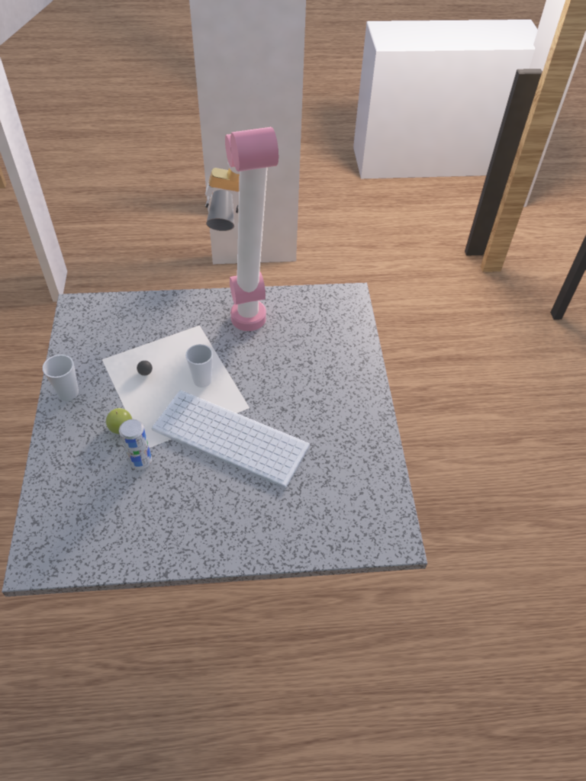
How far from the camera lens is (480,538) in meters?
2.356

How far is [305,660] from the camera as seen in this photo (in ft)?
6.843

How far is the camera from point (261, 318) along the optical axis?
1.821 meters

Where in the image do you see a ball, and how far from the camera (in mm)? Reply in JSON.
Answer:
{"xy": [144, 368], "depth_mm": 1701}

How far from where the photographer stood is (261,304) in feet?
6.074

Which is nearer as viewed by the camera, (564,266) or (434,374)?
(434,374)

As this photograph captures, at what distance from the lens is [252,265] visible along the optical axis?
5.371 ft

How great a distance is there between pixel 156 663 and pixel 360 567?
974 mm

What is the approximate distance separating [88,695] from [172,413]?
98.0 centimetres

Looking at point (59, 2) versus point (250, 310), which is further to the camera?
point (59, 2)

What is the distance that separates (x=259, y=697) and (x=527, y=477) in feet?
4.077

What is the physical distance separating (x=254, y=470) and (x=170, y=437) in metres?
0.223

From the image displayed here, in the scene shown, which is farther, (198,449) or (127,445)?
(198,449)

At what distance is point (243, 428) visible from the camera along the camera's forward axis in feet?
5.314

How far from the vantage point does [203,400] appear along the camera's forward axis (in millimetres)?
1669

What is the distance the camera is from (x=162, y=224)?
3376mm

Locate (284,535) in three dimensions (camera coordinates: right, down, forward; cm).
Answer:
(-1.9, 31.4, 146.5)

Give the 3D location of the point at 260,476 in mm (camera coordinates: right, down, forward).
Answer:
(-74, 196, 1545)
